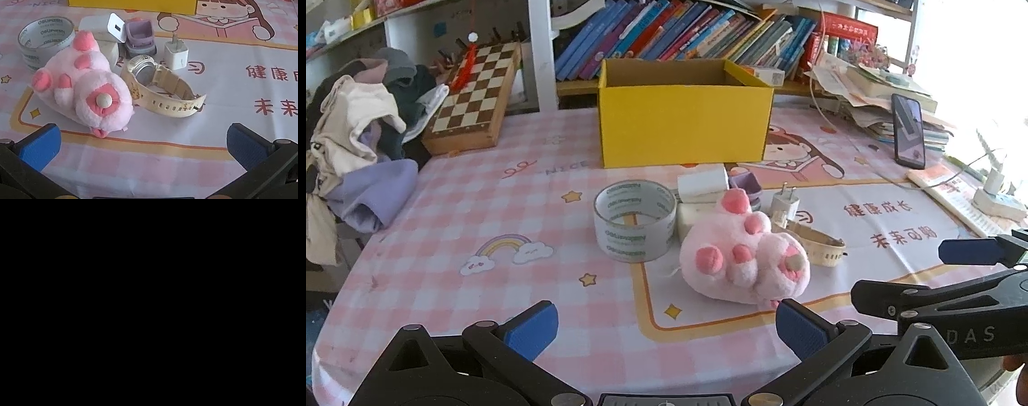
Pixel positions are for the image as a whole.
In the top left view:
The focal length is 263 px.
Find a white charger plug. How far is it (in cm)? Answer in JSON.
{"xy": [176, 54], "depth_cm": 32.8}
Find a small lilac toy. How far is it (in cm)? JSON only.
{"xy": [139, 37], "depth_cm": 35.3}
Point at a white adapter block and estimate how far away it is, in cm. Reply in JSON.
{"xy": [104, 28], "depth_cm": 31.6}
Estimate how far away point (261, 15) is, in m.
0.46
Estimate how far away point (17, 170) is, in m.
0.07
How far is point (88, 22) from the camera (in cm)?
33.3
